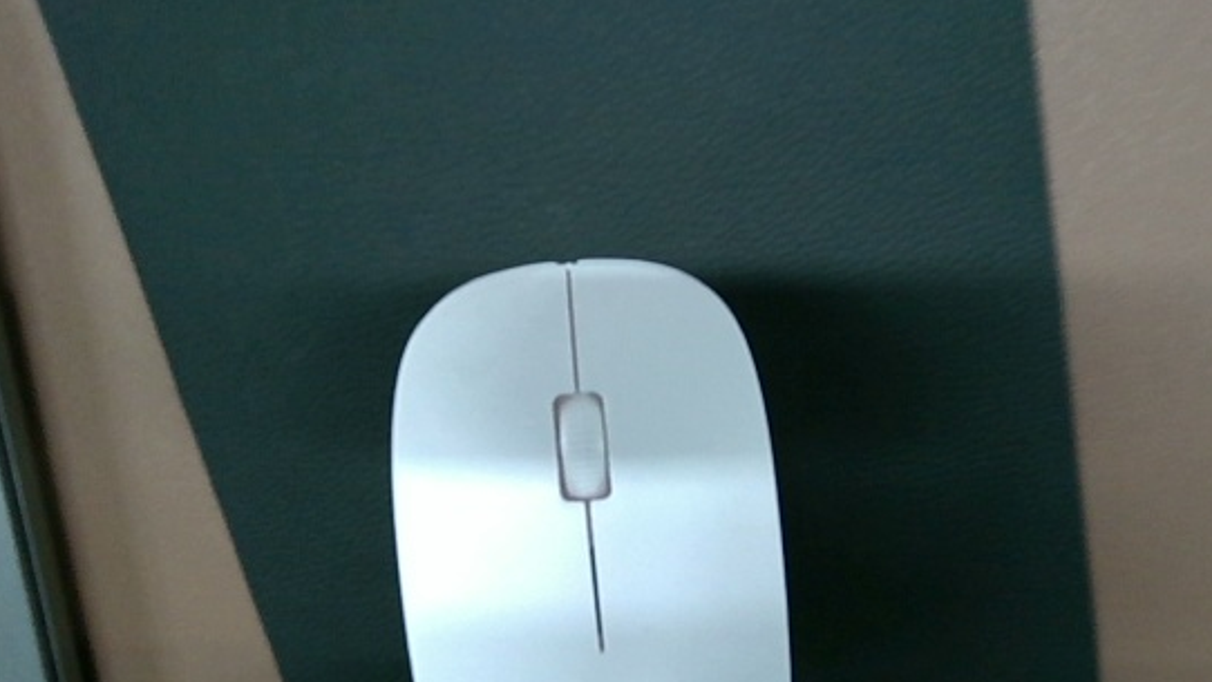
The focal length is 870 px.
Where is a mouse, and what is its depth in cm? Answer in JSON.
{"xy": [589, 513], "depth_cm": 12.1}
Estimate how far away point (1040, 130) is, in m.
0.144
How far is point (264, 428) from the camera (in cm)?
16.4
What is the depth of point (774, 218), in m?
0.150
